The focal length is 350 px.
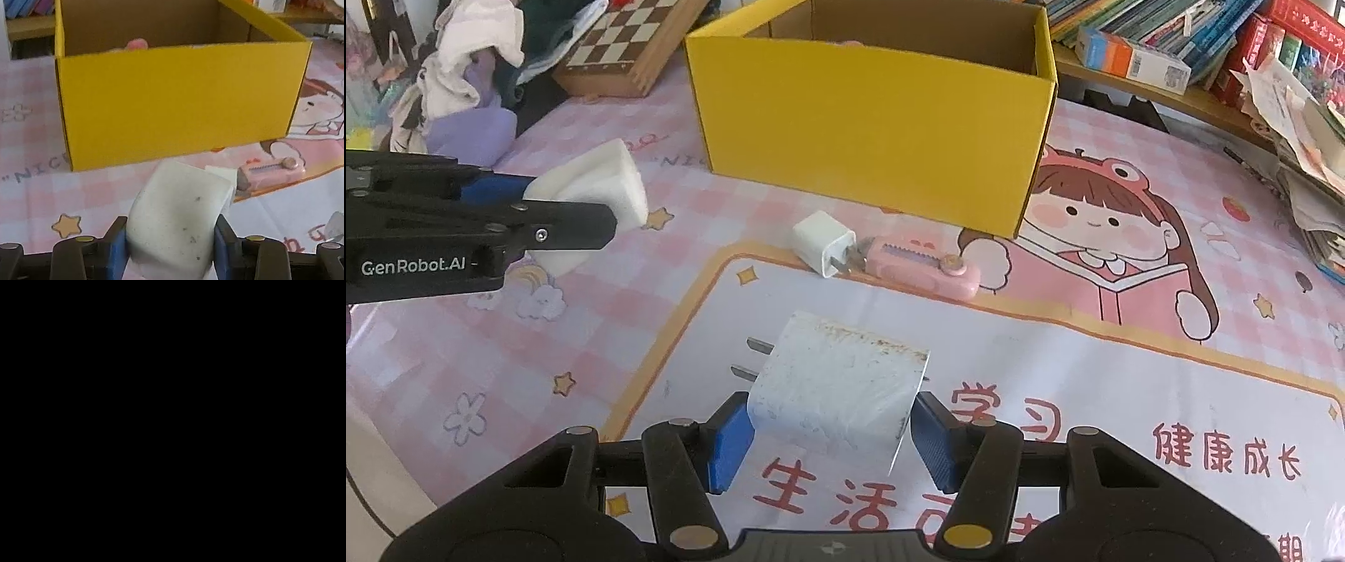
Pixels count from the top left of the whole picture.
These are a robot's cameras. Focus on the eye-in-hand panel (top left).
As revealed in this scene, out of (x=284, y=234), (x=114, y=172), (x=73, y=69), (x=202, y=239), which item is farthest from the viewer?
(x=114, y=172)

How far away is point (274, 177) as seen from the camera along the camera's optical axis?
31.4cm

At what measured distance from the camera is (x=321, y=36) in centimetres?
68.2

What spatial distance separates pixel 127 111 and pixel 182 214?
0.173 m

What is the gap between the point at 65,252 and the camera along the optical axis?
0.090 m

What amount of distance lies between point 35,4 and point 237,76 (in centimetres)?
42.2

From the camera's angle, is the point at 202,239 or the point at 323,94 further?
the point at 323,94

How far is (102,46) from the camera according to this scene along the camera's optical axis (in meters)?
0.469

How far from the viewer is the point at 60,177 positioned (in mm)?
316

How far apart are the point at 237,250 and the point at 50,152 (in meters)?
0.280

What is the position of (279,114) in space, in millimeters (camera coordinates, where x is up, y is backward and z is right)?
(27, -358, 115)

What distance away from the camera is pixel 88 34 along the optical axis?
0.451 meters

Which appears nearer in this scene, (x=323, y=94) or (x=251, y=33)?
(x=251, y=33)

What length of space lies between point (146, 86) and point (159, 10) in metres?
0.223

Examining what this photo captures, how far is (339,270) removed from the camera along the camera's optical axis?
76 mm

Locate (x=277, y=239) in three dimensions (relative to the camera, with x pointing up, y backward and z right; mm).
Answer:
(-83, -274, 89)

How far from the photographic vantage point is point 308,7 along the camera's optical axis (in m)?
0.720
